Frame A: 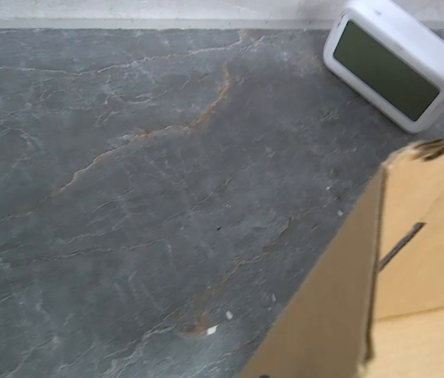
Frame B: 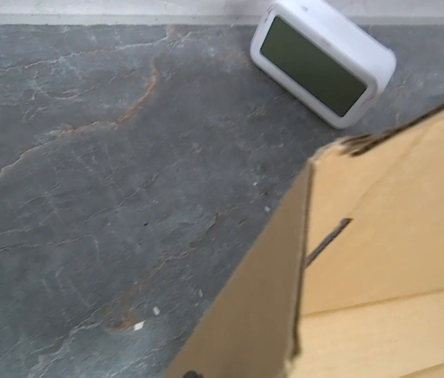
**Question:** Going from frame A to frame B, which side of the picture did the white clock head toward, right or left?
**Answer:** Left.

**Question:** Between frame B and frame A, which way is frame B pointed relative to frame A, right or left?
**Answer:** Right.

